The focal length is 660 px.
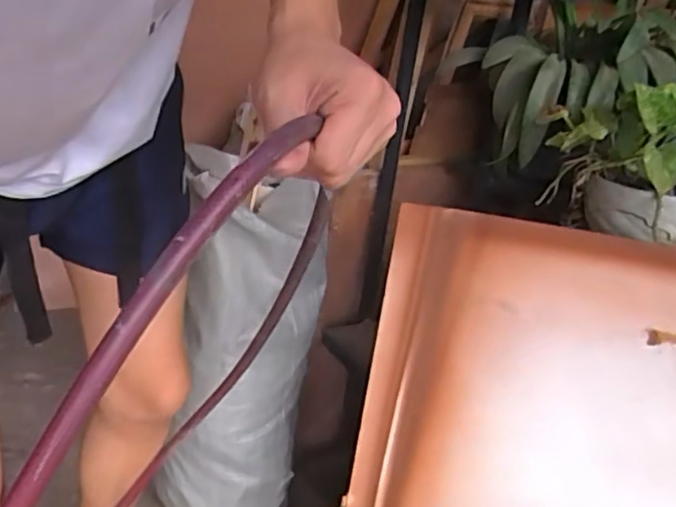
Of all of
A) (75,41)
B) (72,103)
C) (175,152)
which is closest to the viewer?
(75,41)

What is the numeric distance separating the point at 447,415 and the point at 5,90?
0.585 m

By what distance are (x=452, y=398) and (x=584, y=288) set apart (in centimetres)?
18.3

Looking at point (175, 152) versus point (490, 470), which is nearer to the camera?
point (175, 152)

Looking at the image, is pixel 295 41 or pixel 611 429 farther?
pixel 611 429

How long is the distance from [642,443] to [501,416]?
15.5 cm

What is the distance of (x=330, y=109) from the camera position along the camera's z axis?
1.130 ft

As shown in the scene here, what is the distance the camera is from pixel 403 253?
705 mm

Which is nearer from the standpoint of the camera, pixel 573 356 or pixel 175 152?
pixel 175 152

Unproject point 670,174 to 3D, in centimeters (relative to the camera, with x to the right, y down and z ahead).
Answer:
(34.7, -8.4, 69.7)

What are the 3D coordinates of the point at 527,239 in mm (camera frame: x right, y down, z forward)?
(195, -16, 688)

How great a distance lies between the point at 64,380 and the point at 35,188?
1.005 metres

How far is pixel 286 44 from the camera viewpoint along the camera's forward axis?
1.243 feet

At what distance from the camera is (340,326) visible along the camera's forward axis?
3.968 feet

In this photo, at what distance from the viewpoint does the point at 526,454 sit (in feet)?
2.470

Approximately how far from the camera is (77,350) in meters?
1.431

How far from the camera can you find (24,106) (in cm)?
31.6

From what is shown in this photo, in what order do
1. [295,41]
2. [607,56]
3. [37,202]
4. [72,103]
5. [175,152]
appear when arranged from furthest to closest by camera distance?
[607,56] > [175,152] > [37,202] > [295,41] > [72,103]

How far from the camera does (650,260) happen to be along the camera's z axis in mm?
679

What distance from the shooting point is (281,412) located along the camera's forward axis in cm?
102.6

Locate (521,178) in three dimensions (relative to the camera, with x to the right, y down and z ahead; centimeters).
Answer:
(27.6, -11.5, 100.0)

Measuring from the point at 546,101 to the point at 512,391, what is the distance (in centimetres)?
38.0

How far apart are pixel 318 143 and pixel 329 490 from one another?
99.9cm
